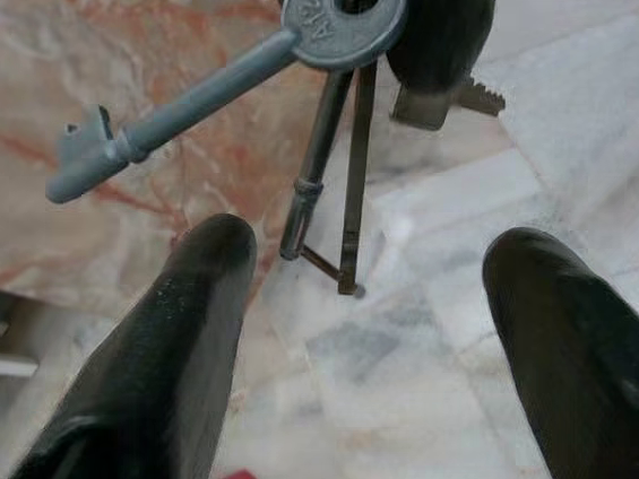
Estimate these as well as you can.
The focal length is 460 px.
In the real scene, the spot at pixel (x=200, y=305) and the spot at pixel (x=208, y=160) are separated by 0.553 metres, point to point.
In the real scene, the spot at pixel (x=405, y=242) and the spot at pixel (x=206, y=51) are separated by 0.518 metres, point to point.
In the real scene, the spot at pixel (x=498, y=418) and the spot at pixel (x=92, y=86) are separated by 0.715 metres, point to point.
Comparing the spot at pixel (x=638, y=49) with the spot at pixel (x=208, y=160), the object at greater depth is the spot at pixel (x=638, y=49).
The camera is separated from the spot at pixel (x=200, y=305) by 0.071 metres.
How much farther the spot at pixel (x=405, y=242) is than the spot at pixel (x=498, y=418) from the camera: 0.184 metres.
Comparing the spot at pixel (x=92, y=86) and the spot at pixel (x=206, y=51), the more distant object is the spot at pixel (x=206, y=51).
